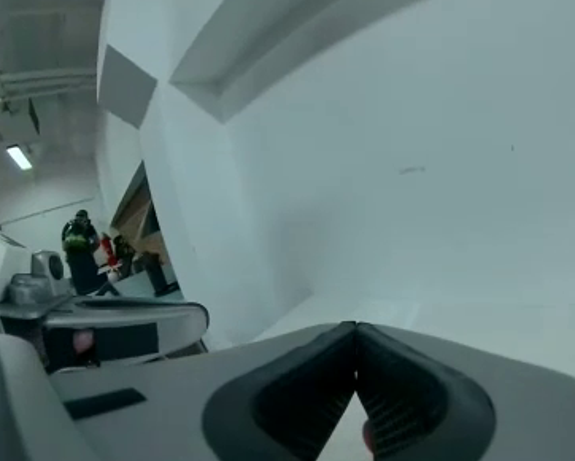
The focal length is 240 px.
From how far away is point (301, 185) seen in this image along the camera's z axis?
1.917 feet

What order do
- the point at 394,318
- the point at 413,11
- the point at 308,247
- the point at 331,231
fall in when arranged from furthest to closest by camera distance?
the point at 308,247
the point at 331,231
the point at 394,318
the point at 413,11

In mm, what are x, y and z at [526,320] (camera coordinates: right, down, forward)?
(369, 165, 255)

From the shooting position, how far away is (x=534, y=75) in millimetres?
170

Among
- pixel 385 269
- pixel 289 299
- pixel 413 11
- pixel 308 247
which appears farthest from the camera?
pixel 289 299

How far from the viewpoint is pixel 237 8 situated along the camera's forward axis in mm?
412

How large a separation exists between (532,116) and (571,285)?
28.4 cm

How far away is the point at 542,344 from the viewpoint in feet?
0.68

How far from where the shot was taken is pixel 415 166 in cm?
35.9

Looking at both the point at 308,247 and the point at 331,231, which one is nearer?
the point at 331,231

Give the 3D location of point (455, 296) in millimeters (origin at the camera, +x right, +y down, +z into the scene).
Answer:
(305, 136, 374)

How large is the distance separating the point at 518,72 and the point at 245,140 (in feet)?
2.23

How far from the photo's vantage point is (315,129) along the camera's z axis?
49.9 cm

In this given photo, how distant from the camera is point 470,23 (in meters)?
0.21

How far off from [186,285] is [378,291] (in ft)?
2.34

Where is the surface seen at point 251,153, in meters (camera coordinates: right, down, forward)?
(-0.110, -0.221, 0.699)

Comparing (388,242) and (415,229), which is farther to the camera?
(388,242)

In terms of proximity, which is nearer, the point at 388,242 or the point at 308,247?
the point at 388,242

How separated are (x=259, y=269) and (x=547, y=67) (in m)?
0.89

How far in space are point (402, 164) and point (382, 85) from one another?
0.15 meters

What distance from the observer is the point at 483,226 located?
299 millimetres

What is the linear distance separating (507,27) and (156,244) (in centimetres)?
139.1

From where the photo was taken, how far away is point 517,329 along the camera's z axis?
254 mm
